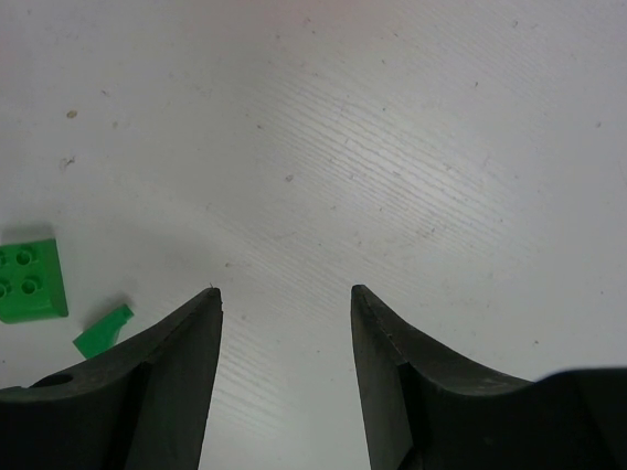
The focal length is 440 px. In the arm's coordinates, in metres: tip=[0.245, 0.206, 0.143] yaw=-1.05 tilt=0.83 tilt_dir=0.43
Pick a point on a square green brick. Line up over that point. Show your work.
Square green brick: pixel (23, 271)
Going straight down, the gripper lands at: (273, 261)
Offset right in the picture ≈ -0.138 m
Offset up in the picture ≈ -0.002 m
Picture right, in the arm's axes = (cos(yaw), sin(yaw)) = (cos(-1.05), sin(-1.05)) = (0.498, -0.867)
Picture up, in the arm's axes = (-sin(yaw), cos(yaw)) = (0.867, 0.498)
Move = offset right * picture right + offset up * picture up = -0.138 * (0.498, -0.867) + (-0.002) * (0.867, 0.498) = (-0.070, 0.119) m
Goal = tip + move = (0.245, 0.206) + (-0.070, 0.119) = (0.175, 0.325) m
Length of the move = sqrt((-0.070)^2 + 0.119^2) = 0.138 m
Lined up already (within 0.02 m)? 0.138 >= 0.02, so no
